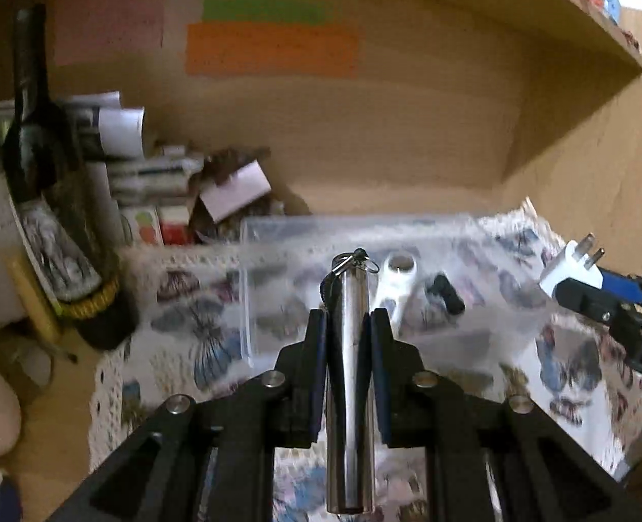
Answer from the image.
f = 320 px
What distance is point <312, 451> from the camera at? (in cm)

19.5 cm

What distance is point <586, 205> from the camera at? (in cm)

33.6 cm

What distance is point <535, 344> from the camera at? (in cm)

27.6 cm

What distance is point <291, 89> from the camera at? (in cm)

33.2 cm

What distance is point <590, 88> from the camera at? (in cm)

27.5 cm

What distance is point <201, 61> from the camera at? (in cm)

28.1 cm

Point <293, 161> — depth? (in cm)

39.2 cm

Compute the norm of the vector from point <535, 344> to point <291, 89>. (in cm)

40.5 cm

